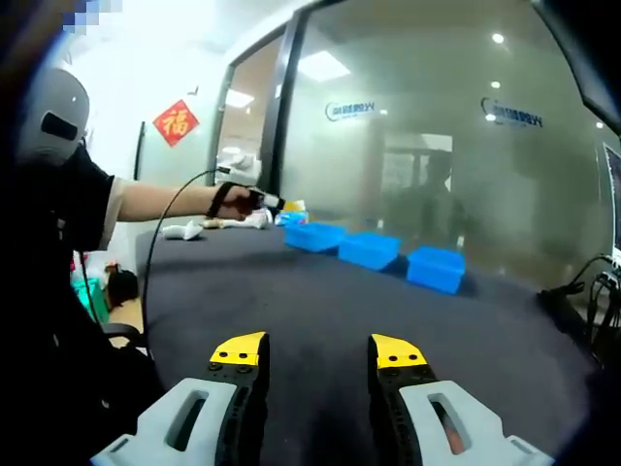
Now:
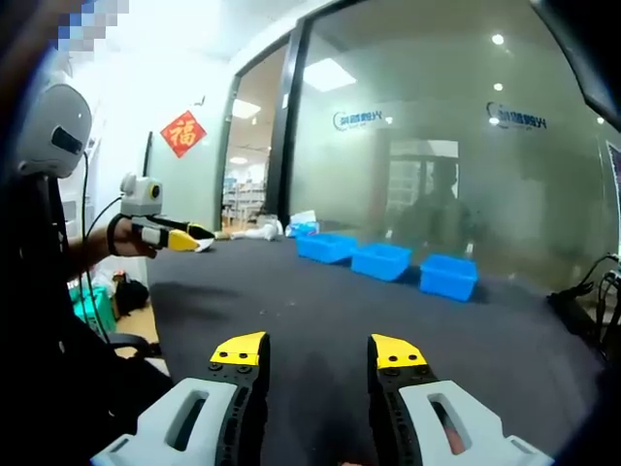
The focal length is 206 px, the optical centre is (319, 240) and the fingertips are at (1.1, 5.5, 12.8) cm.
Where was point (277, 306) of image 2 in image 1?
[265, 296]
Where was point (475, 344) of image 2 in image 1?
[463, 337]
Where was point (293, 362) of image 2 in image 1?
[288, 358]
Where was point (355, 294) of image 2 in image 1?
[342, 284]
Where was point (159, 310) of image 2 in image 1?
[148, 300]
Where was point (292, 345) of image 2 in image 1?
[286, 338]
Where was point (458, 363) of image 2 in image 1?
[450, 355]
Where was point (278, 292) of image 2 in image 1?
[266, 281]
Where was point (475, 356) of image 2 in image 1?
[464, 350]
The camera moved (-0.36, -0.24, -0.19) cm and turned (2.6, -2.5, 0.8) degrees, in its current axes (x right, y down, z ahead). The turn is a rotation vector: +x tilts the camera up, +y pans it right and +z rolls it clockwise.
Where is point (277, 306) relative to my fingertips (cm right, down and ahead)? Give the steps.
Match in image 1: (265, 296)
Lens distortion: small
Without the rotation = (265, 296) rotated by (-2.6, 2.5, -0.8) degrees = (275, 306)
Disparity in x = 275 - 277 = -2 px, too small to triangulate
Depth ≈ 29.1 cm
Right of the camera ≈ -6.3 cm
Down from the camera ≈ 9.9 cm
Offset = (right, down, depth) - fingertips = (-6.3, 9.9, 29.1) - (1.1, 5.5, 12.8) = (-7.4, 4.4, 16.3) cm
Would closing now pinch that exact spot? no
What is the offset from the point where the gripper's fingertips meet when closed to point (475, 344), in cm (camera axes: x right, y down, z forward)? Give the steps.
Match in image 1: (463, 337)
Lens distortion: too large to triangulate
Depth ≈ 18.5 cm
Right of the camera ≈ 20.4 cm
Down from the camera ≈ 13.6 cm
Offset = (right, down, depth) - fingertips = (20.4, 13.6, 18.5) - (1.1, 5.5, 12.8) = (19.3, 8.1, 5.7) cm
Would closing now pinch that exact spot? no
